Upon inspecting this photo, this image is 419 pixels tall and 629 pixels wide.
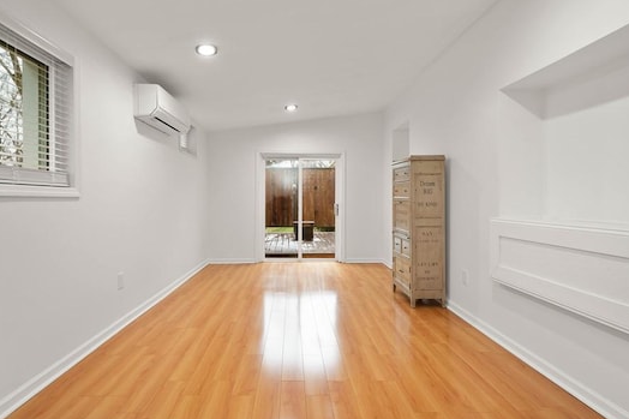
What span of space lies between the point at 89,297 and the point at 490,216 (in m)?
3.06

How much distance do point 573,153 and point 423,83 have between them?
2.10 m

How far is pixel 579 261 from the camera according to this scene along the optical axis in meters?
1.79

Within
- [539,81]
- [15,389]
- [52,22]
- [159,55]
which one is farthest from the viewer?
[159,55]

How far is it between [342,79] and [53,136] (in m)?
2.88

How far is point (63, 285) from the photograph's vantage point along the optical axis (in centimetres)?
198

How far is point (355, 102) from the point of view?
4.89 m

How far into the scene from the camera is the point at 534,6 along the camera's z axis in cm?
210

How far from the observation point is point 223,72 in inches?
125

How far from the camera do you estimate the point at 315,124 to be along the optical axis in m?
5.62

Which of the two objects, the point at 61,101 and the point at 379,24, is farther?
the point at 379,24

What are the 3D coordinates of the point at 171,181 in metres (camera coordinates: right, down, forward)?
(-1.74, -0.33, 3.84)

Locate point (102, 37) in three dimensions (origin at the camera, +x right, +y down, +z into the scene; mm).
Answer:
(-1607, -1298, 2369)

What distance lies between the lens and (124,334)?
2551 millimetres

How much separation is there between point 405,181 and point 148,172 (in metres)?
2.66

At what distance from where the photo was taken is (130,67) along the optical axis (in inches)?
113

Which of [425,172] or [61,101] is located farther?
[425,172]

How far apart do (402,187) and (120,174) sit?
275cm

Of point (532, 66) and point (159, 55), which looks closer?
point (532, 66)

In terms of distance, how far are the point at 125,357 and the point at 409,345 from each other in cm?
202

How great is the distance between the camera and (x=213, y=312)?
3086 mm

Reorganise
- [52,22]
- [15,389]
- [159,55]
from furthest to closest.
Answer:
1. [159,55]
2. [52,22]
3. [15,389]

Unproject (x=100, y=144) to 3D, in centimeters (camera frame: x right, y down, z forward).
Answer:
(-163, -49, 239)
